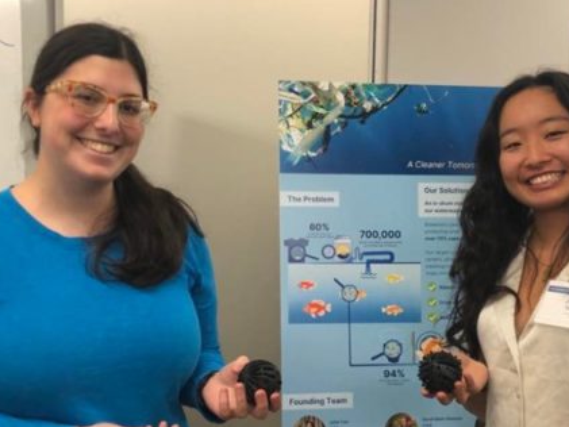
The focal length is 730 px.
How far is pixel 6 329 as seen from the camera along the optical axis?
1.11 meters

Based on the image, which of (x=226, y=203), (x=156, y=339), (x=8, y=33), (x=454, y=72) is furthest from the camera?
(x=454, y=72)

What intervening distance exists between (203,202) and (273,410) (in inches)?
29.4

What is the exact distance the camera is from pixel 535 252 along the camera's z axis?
1.36 m

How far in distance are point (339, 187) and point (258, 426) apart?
73 cm

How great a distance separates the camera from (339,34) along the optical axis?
2.08 m

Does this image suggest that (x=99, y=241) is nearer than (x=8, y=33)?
Yes

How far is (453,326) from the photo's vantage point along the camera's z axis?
4.92ft

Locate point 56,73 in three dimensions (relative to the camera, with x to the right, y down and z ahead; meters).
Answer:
(-0.37, -0.22, 1.23)

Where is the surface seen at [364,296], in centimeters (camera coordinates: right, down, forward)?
(19, 20, 175)

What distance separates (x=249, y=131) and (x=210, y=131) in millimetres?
109

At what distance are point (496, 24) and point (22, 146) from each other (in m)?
1.56

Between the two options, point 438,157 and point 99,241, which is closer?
point 99,241

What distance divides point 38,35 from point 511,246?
1.10 meters

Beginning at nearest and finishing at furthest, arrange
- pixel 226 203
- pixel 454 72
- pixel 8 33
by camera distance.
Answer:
pixel 8 33
pixel 226 203
pixel 454 72

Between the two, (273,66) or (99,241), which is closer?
(99,241)

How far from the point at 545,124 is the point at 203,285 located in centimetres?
70

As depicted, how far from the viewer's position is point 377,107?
1.78 meters

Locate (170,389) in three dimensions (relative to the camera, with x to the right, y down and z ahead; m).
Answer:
(-0.20, 0.31, 1.27)

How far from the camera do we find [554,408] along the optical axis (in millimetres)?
1185

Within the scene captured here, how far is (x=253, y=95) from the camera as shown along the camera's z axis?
197 cm

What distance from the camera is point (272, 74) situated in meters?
1.99

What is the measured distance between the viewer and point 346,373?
1.74 m
